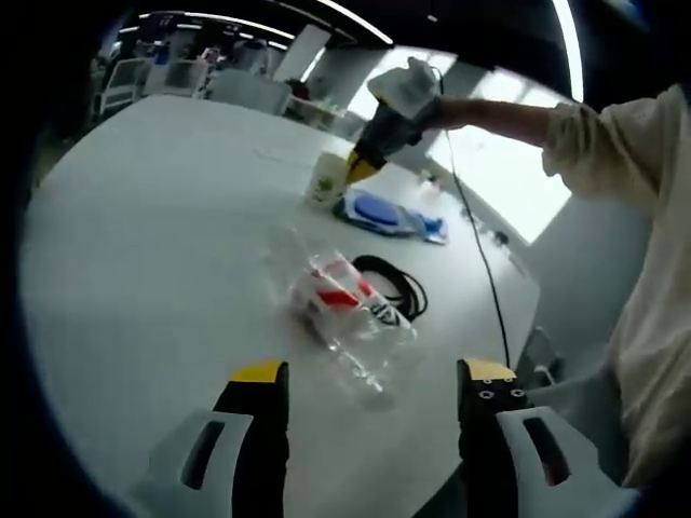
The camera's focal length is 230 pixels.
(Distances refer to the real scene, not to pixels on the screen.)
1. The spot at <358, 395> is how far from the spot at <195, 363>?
0.126 m
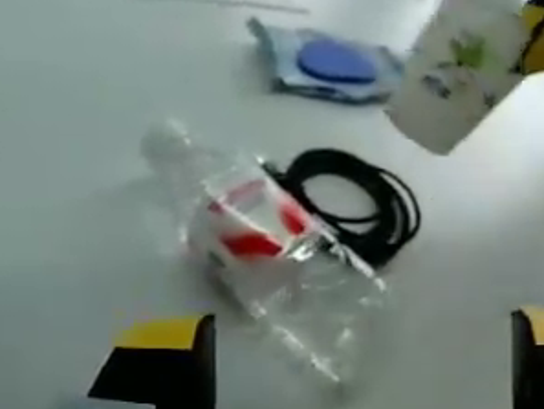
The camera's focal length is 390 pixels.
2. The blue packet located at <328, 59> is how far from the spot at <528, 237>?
0.300 m
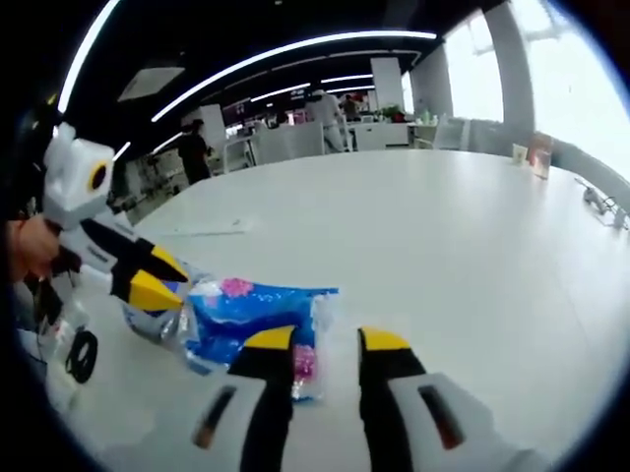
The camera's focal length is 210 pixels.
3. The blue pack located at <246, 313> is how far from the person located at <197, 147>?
3.732 m
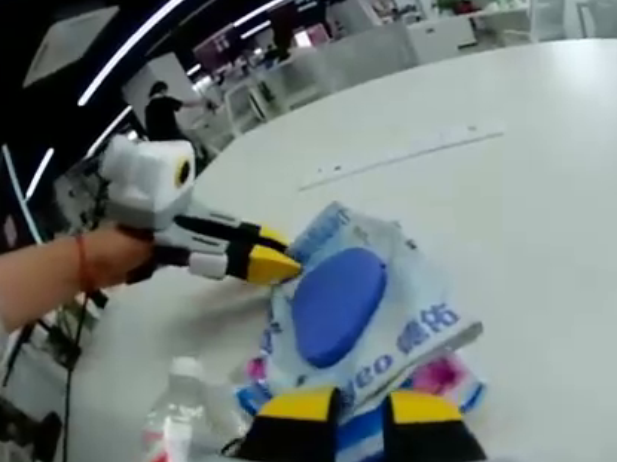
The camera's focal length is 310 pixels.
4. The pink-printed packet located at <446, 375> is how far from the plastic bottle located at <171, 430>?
0.174 m
